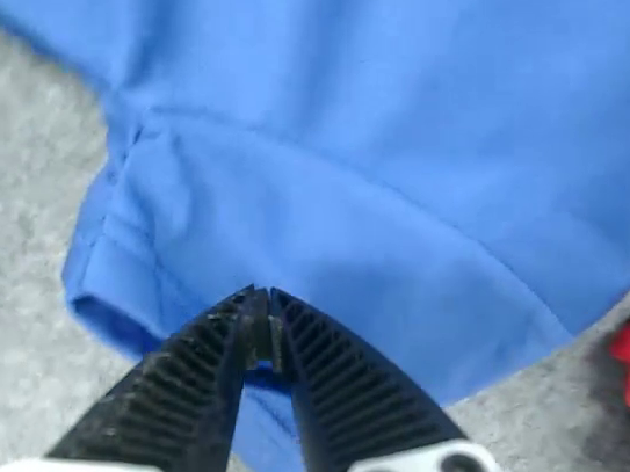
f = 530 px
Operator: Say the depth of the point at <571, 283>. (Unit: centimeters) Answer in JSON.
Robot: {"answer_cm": 14.8}
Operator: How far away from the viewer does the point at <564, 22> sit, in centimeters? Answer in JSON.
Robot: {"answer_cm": 13.2}
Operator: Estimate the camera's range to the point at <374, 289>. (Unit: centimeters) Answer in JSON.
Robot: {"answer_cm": 14.5}
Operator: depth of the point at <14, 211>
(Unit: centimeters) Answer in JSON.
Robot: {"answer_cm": 14.0}
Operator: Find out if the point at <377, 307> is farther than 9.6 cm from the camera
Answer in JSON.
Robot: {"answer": true}
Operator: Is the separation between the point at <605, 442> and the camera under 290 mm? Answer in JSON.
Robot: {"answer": true}
